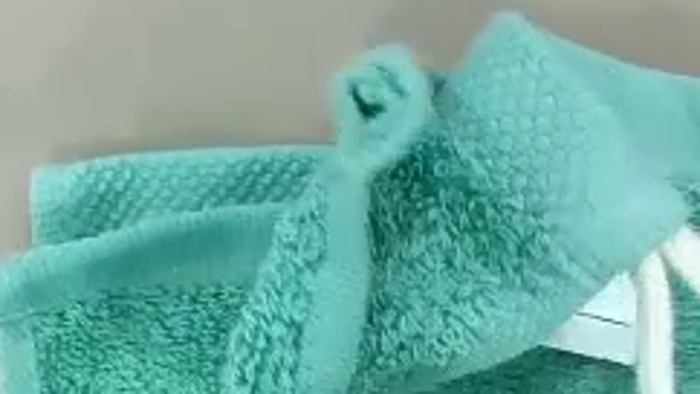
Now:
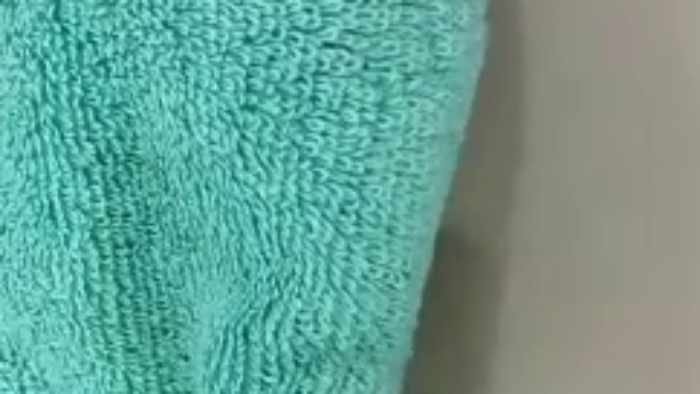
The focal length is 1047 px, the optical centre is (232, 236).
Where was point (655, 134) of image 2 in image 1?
out of view
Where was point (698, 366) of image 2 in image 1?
out of view
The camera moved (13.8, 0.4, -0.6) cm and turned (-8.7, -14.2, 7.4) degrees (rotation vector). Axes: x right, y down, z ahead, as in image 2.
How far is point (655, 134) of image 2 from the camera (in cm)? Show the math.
Match in image 1: out of view, so can't triangulate
Depth by eye ≈ 13.7 cm
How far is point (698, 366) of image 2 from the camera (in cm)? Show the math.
Match in image 1: out of view, so can't triangulate
Depth by eye ≈ 14.4 cm
